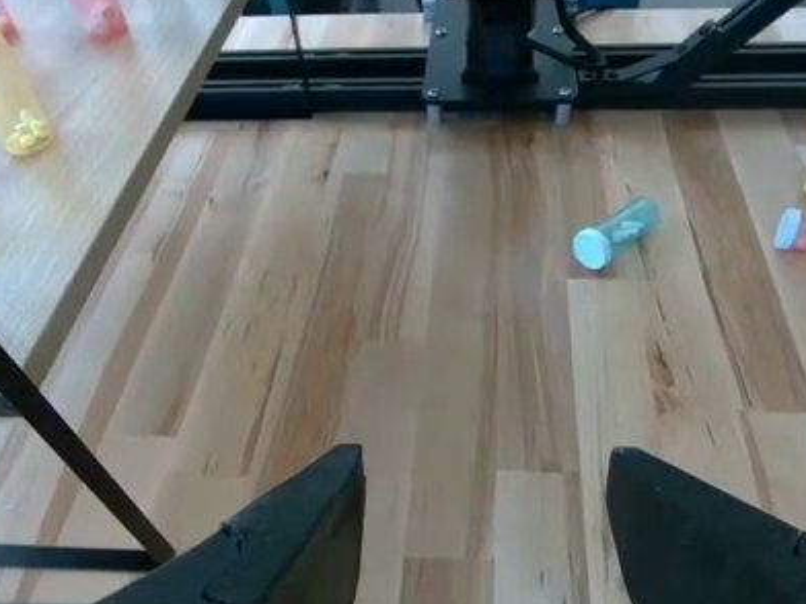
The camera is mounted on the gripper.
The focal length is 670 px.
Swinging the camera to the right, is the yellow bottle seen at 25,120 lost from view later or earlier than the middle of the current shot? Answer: Earlier.
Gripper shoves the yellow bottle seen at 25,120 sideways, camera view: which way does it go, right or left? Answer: Left.
